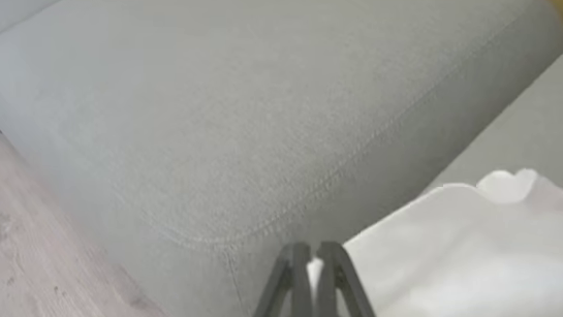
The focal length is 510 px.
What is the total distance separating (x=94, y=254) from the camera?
3.342 ft

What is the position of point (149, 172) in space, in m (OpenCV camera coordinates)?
(-0.136, 0.016, 0.531)

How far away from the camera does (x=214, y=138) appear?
521 millimetres

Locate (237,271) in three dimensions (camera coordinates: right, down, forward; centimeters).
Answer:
(-3.8, 9.7, 42.8)

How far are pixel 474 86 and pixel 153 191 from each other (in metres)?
0.348

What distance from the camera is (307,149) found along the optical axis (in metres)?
0.474

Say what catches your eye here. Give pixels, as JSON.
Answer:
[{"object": "white sleeve", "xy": [507, 287]}]

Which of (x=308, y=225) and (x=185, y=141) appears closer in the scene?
(x=308, y=225)

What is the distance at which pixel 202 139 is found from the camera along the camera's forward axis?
20.70 inches

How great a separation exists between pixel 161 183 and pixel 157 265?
82 mm

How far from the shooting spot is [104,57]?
0.793 meters

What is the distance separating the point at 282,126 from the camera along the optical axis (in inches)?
19.74

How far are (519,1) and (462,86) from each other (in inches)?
6.39

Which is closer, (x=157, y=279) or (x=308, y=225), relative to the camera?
(x=308, y=225)

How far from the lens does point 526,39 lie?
573 mm

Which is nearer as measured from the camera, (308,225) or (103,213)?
(308,225)

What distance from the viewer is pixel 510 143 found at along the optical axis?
1.204ft

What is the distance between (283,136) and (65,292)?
68.1 centimetres
